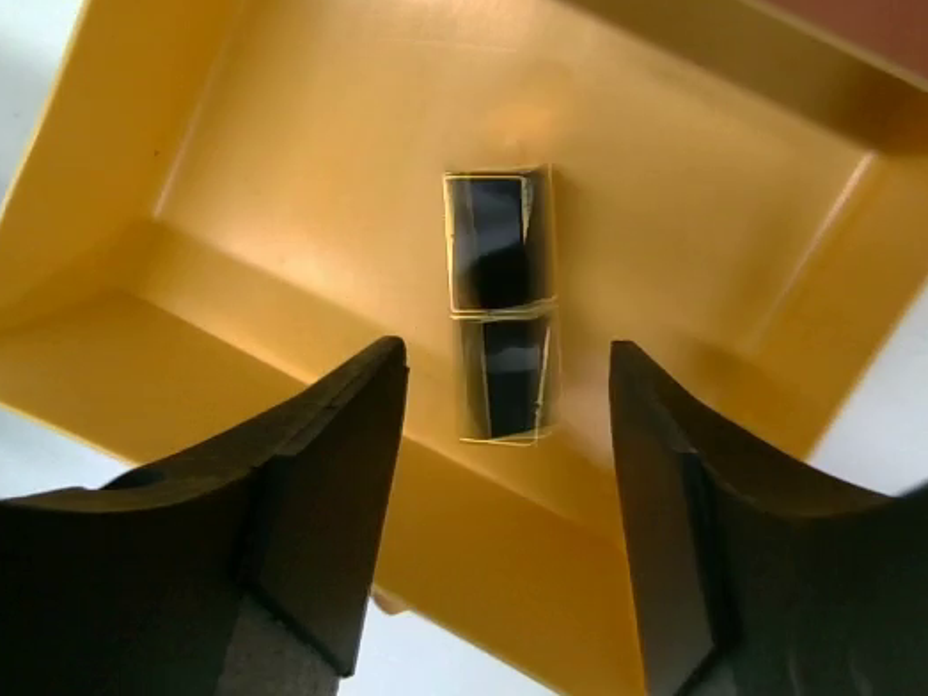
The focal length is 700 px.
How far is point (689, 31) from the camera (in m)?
0.183
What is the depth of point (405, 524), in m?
0.179
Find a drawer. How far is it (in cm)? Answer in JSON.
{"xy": [325, 29], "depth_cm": 19.0}
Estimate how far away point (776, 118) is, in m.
0.186
